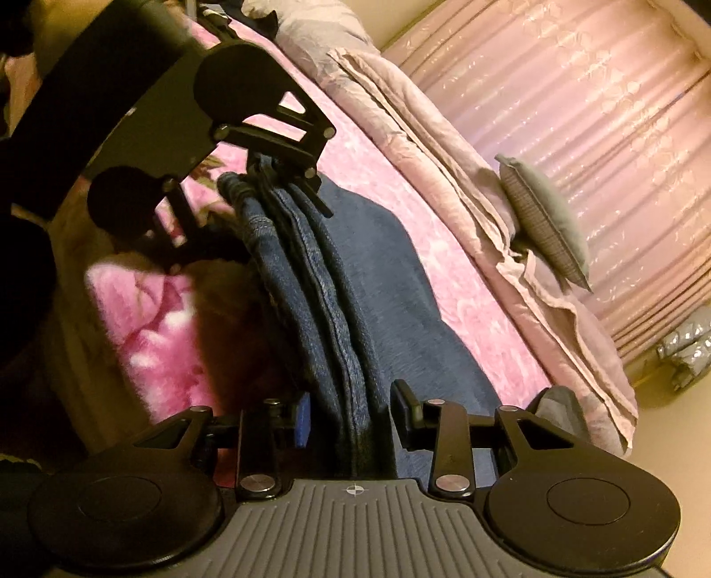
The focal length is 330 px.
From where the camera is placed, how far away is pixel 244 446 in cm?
6.7

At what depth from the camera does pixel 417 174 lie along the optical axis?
0.739m

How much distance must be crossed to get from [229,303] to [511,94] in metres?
1.732

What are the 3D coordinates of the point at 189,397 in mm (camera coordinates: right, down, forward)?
(-86, 51, 155)

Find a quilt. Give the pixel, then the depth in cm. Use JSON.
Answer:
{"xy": [445, 147], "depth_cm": 73.7}

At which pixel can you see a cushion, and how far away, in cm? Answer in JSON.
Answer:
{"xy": [547, 222], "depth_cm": 67.9}

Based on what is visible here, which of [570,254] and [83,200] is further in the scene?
[570,254]

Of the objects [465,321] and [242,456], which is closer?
[242,456]

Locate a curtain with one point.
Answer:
(600, 111)

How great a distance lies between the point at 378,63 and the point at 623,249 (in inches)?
53.76

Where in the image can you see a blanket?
(400, 187)

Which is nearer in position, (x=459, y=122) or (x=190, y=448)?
(x=190, y=448)

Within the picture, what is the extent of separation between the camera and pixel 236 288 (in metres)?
0.213

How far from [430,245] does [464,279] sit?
10.9 centimetres

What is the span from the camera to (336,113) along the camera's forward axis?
71.8 centimetres

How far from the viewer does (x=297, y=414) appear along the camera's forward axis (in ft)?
0.306

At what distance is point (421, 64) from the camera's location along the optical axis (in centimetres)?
145.0

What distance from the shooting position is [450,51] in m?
1.328

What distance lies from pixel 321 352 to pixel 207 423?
57mm

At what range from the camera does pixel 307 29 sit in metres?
0.752

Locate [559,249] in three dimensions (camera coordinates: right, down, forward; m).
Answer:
(0.524, -0.132, 0.680)
